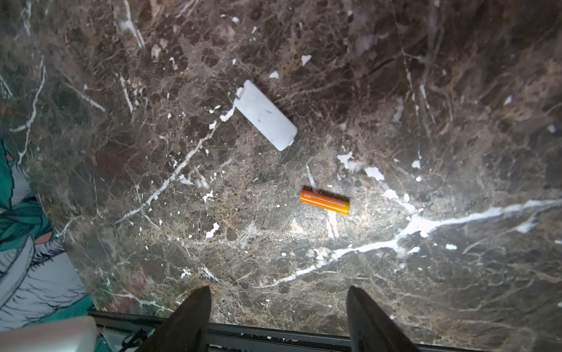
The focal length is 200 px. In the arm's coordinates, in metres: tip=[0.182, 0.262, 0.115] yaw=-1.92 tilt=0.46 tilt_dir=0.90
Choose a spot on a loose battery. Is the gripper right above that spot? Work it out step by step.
Loose battery: pixel (324, 202)
Spot straight below the gripper: (321, 210)
Error right in the image ≈ 0.002 m
Error up in the image ≈ 0.007 m
Image right, in the arm's axes = (cos(yaw), sin(yaw)) = (cos(-1.92), sin(-1.92)) = (-0.342, -0.940)
Image up, in the arm's axes = (-sin(yaw), cos(yaw)) = (0.940, -0.342)
Move = error right * image right + error up * image up = 0.002 * (-0.342, -0.940) + 0.007 * (0.940, -0.342) = (0.006, -0.004) m
Target = tip + move = (0.182, 0.262) + (0.006, -0.004) = (0.188, 0.258) m
Length of the move = sqrt(0.006^2 + (-0.004)^2) = 0.007 m
Lined up (within 0.02 m)? 0.007 < 0.02, so yes
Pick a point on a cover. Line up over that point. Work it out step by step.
Cover: pixel (265, 115)
Spot straight below the gripper: (321, 210)
Error right in the image ≈ -0.055 m
Error up in the image ≈ 0.074 m
Image right, in the arm's axes = (cos(yaw), sin(yaw)) = (cos(-1.92), sin(-1.92)) = (-0.342, -0.940)
Image up, in the arm's axes = (-sin(yaw), cos(yaw)) = (0.940, -0.342)
Move = error right * image right + error up * image up = -0.055 * (-0.342, -0.940) + 0.074 * (0.940, -0.342) = (0.088, 0.026) m
Target = tip + move = (0.182, 0.262) + (0.088, 0.026) = (0.270, 0.288) m
Length of the move = sqrt(0.088^2 + 0.026^2) = 0.092 m
Lined up already (within 0.02 m)? 0.092 >= 0.02, so no
